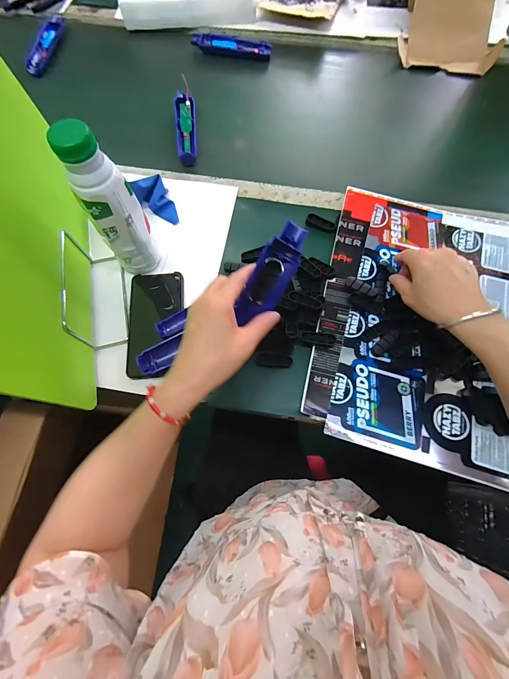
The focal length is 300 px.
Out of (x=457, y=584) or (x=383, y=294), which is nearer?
(x=457, y=584)

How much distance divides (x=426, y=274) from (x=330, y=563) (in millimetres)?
305

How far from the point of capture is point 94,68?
68.9 cm

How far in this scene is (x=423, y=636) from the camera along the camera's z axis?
176 mm

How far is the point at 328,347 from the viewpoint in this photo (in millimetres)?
410

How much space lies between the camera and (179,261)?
466mm

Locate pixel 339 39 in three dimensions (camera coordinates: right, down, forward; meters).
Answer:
(0.188, -0.665, 0.662)

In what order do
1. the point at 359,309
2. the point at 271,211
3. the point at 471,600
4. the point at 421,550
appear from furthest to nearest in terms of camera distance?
the point at 271,211
the point at 359,309
the point at 421,550
the point at 471,600

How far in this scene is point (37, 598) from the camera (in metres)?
0.23

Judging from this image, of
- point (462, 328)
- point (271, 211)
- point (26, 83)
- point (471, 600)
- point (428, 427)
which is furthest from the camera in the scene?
point (26, 83)

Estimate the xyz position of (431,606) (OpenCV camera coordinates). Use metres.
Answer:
(0.114, 0.172, 0.193)

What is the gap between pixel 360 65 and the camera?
67.0 centimetres

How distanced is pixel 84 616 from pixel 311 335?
0.35 m

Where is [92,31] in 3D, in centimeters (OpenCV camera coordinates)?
(-35.8, -68.0, 65.9)

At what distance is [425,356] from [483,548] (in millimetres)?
376

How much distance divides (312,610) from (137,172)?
626mm

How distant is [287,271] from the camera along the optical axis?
0.32m

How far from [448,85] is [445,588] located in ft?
2.86

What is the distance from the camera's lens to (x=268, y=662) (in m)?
0.17

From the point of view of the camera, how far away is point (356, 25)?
665 millimetres

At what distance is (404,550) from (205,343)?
0.23 meters

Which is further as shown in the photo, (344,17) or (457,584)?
(344,17)
